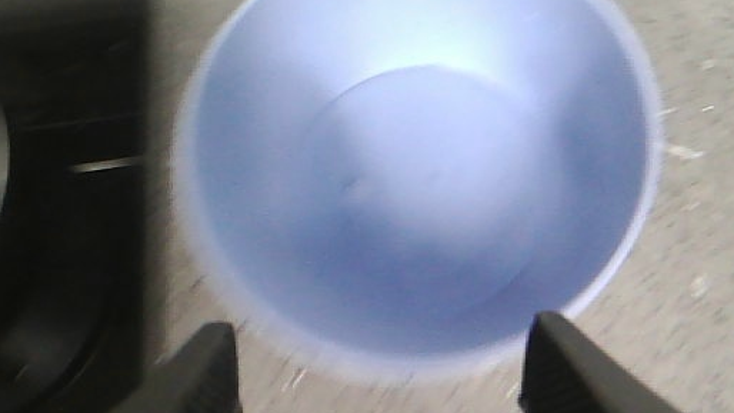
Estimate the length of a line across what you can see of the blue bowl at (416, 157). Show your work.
Real size: about 15.2 cm
Edges: (174, 171), (658, 131)
Size in pixels = sqrt((658 - 174)^2 + (171 - 131)^2) = 486 px
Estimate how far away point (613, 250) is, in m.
0.205
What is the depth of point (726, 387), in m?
0.255
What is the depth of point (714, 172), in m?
0.285
